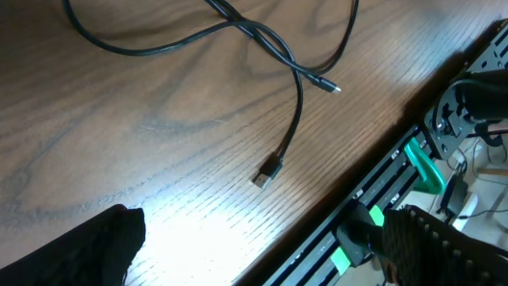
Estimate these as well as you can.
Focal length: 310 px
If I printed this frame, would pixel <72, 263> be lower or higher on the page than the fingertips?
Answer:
Lower
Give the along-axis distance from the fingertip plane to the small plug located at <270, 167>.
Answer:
179 millimeters
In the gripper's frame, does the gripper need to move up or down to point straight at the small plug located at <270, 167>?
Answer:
Down
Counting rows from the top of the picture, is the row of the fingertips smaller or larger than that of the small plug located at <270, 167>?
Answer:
Larger
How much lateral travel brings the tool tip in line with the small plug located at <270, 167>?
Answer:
Right 5 millimeters
